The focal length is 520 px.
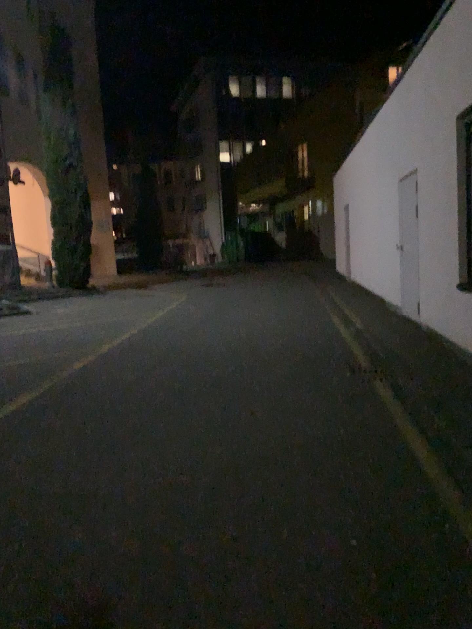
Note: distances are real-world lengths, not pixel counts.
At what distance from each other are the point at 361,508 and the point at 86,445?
1.93 metres

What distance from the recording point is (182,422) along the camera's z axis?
4.00m

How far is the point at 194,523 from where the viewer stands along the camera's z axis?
2596 millimetres

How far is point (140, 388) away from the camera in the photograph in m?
5.00

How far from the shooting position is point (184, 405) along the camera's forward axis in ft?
14.5

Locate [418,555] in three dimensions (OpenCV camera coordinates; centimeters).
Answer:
(81, 110, 230)

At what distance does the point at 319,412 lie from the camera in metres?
4.13

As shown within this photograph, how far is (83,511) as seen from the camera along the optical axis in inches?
108

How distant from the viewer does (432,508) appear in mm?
2676

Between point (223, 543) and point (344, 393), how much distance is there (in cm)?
242

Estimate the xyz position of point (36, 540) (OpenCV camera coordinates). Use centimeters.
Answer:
(-96, 113, 250)

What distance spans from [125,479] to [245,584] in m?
1.18

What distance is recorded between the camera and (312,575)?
2186mm

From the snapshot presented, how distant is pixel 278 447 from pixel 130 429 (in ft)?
3.74

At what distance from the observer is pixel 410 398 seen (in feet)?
14.4

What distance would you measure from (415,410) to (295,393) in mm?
1051

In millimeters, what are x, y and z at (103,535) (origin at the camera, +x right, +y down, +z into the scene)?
(-637, 1104, 2508)
